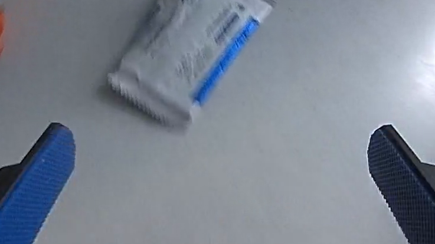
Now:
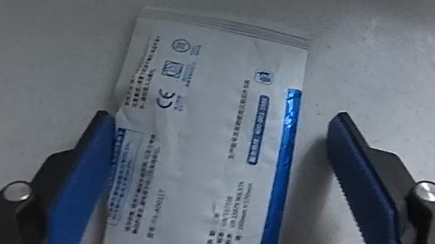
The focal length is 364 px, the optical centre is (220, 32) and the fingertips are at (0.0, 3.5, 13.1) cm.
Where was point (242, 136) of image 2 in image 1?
[217, 27]
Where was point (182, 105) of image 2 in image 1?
[193, 3]
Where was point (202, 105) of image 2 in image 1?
[203, 7]
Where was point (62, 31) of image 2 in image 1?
out of view
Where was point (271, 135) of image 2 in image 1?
[231, 32]
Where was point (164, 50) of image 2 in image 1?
out of view
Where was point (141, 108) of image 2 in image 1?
out of view
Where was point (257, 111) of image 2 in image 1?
[230, 19]
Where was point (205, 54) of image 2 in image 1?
out of view
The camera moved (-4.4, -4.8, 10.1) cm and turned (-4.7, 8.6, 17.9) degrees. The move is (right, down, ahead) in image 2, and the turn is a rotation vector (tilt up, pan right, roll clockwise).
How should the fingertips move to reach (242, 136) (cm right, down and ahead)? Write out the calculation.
Match in image 1: (217, 27)
Lens distortion: small
Without the rotation = (217, 27) rotated by (4.7, -8.6, -17.9) degrees = (156, 7)
Shift in y = 7 - 136 = -129 px
Pixels from centre = 7 - 32 = -25 px
Depth = (focal length * move down - pixels from centre * move ahead) / shift = (364 * (-4.8) - (-25) * 10.1) / (-129) = (-1747.2 - (-252.5)) / (-129) = -1494.7 / (-129) = 11.6 cm
Right of the camera = (x - centre x) * depth / focal length = (242 - 220) * 11.6 / 364 = 0.7 cm
Down from the camera = (y - centre y) * depth / focal length = (136 - 32) * 11.6 / 364 = 3.3 cm
Offset = (right, down, depth) - fingertips = (0.7, 3.3, 11.6) - (0.0, 3.5, 13.1) = (0.7, -0.2, -1.5) cm
Would closing now pinch that exact spot? yes
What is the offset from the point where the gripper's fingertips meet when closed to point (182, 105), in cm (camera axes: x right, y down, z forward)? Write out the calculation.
Match in image 1: (193, 3)
Lens distortion: small
Without the rotation = (193, 3) rotated by (4.7, -8.6, -17.9) degrees = (125, -9)
Shift in y = -9 - 105 = -114 px
Pixels from centre = -9 - 32 = -41 px
Depth = (focal length * move down - pixels from centre * move ahead) / shift = (364 * (-4.8) - (-41) * 10.1) / (-114) = (-1747.2 - (-414.1)) / (-114) = -1333.1 / (-114) = 11.7 cm
Right of the camera = (x - centre x) * depth / focal length = (182 - 220) * 11.7 / 364 = -1.2 cm
Down from the camera = (y - centre y) * depth / focal length = (105 - 32) * 11.7 / 364 = 2.3 cm
Offset = (right, down, depth) - fingertips = (-1.2, 2.3, 11.7) - (0.0, 3.5, 13.1) = (-1.2, -1.2, -1.4) cm
Would closing now pinch that exact spot? maybe
